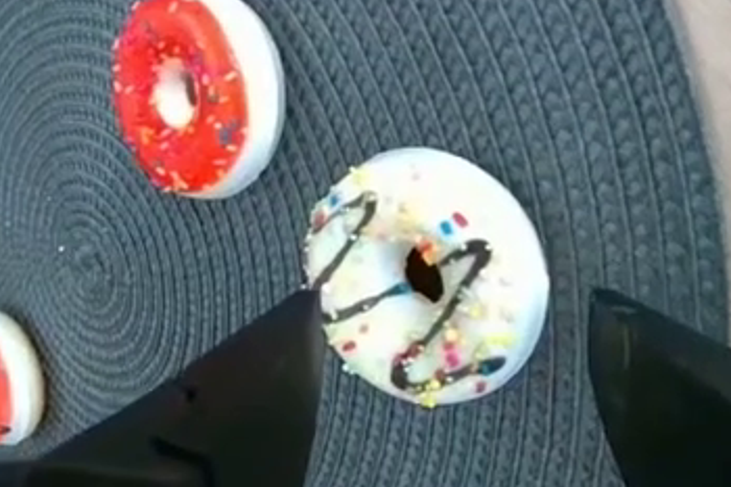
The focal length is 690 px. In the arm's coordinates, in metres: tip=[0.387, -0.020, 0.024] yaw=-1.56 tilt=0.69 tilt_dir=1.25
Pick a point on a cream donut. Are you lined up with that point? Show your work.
Cream donut: at (425, 272)
Spot straight below the gripper: (486, 310)
Offset right in the image ~ -0.014 m
Offset up in the image ~ 0.004 m
Image right, in the arm's axes = (cos(yaw), sin(yaw)) = (cos(-1.56), sin(-1.56)) = (0.011, -1.000)
Image up, in the arm's axes = (-sin(yaw), cos(yaw)) = (1.000, 0.011)
Move = offset right * image right + offset up * image up = -0.014 * (0.011, -1.000) + 0.004 * (1.000, 0.011) = (0.004, 0.014) m
New position = tip + move = (0.387, -0.020) + (0.004, 0.014) = (0.391, -0.006) m
Length of the move = sqrt(0.004**2 + 0.014**2) = 0.015 m
Lined up (within 0.02 m)? 0.015 < 0.02, so yes
